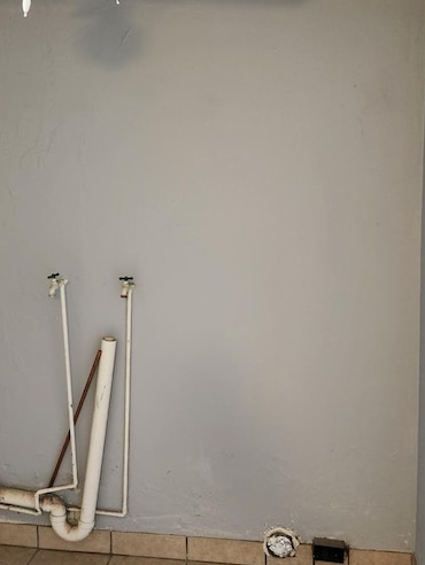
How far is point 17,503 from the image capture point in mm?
2367

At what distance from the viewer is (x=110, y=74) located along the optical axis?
2.11 m

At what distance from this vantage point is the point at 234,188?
7.01 feet

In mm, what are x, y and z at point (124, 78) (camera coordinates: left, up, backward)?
(292, 677, -2112)

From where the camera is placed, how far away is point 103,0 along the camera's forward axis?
2.08m

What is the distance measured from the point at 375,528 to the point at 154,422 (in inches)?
32.5

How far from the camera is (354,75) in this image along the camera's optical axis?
203 centimetres

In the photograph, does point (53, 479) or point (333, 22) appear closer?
point (333, 22)

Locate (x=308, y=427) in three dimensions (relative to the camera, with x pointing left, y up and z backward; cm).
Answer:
(-32, -48, -225)

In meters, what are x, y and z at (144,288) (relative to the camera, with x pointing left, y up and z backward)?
(0.23, -0.02, -2.23)

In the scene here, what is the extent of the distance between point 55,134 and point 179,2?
23.6 inches

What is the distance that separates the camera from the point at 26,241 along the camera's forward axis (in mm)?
2257

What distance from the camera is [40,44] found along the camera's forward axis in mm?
2122

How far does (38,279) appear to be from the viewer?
228 cm

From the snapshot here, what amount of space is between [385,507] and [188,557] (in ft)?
2.32

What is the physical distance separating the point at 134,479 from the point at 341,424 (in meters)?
0.75

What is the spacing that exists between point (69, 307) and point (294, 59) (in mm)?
1129

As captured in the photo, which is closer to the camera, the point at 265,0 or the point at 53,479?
the point at 265,0

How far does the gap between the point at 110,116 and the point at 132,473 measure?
4.10ft

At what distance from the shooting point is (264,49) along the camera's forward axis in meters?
2.05
